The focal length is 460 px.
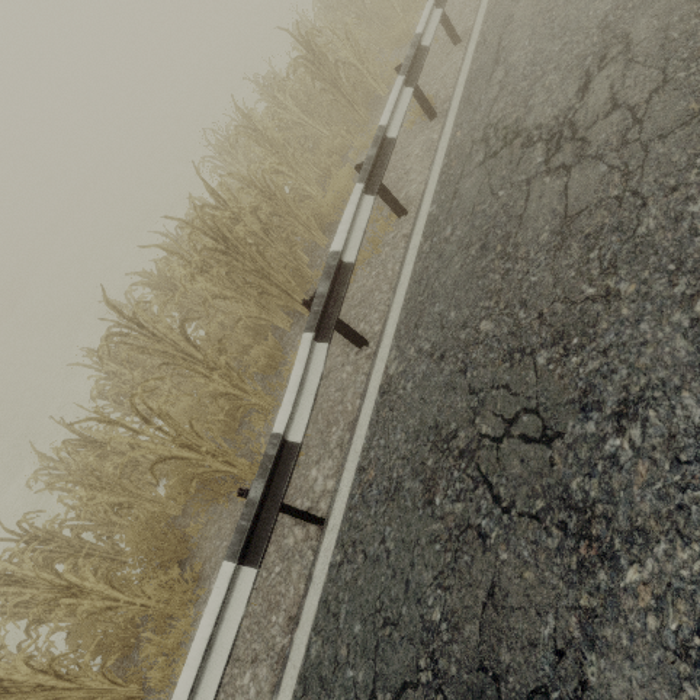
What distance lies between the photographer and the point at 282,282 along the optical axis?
20.3 ft

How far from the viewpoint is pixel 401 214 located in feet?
19.9

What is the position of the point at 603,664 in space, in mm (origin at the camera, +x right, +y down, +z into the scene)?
(1224, 1512, 2116)

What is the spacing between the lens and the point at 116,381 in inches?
318

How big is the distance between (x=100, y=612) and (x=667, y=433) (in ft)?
17.0

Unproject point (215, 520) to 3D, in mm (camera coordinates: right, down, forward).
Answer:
(-1514, 1968, 5496)

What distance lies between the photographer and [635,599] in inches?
84.7

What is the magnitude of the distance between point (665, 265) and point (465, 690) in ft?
9.46

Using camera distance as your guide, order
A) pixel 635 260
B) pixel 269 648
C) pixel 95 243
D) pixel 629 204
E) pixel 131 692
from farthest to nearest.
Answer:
pixel 95 243, pixel 131 692, pixel 269 648, pixel 629 204, pixel 635 260

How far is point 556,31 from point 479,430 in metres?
5.15

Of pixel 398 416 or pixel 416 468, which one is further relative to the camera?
pixel 398 416

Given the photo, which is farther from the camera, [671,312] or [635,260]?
[635,260]

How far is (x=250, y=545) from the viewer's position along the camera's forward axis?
352 centimetres

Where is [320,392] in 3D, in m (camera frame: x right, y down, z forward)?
(-0.31, 0.49, 5.38)

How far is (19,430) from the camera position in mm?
19085

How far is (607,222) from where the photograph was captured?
343 centimetres

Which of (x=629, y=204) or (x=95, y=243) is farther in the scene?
(x=95, y=243)

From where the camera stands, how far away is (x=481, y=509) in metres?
3.00

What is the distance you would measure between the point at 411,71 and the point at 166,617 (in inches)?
289

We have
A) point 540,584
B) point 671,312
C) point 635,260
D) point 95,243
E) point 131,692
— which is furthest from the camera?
point 95,243

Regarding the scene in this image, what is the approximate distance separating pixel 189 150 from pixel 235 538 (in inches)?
1145

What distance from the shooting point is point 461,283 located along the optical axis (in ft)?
14.2
